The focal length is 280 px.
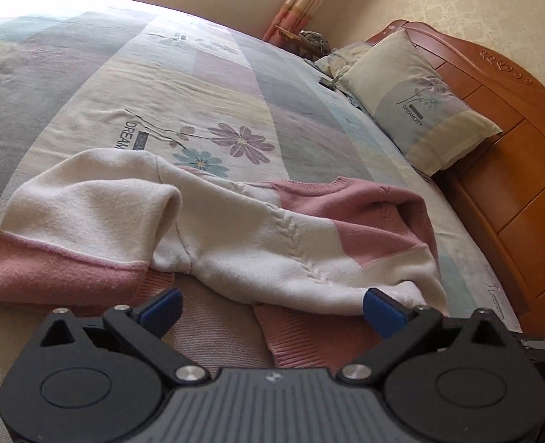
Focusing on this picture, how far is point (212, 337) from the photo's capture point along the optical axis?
20.9 centimetres

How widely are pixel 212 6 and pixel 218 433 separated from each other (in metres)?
2.602

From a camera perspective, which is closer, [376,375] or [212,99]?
[376,375]

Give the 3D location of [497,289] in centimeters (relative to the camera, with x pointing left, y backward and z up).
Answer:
(-64.6, -60.2, -19.4)

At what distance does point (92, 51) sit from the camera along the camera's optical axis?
40.5cm

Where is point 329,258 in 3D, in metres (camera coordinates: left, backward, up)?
(-0.059, -0.289, -0.039)

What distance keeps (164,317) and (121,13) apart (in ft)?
3.545

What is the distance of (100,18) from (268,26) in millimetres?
1909

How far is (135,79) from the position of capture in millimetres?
402

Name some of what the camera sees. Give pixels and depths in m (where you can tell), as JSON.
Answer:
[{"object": "bed", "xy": [87, 82], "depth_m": 0.336}, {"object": "pink cuff", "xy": [61, 275], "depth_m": 0.137}, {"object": "wooden headboard", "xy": [523, 180]}]

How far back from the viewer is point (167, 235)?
0.236m

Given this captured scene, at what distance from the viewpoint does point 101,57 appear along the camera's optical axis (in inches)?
15.82

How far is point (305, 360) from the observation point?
0.216 meters

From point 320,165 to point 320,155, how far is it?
39 millimetres

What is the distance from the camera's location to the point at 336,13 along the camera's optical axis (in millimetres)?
1989

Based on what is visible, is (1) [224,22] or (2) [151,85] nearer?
(2) [151,85]

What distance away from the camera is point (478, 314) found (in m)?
0.076

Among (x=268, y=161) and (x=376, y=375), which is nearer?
(x=376, y=375)
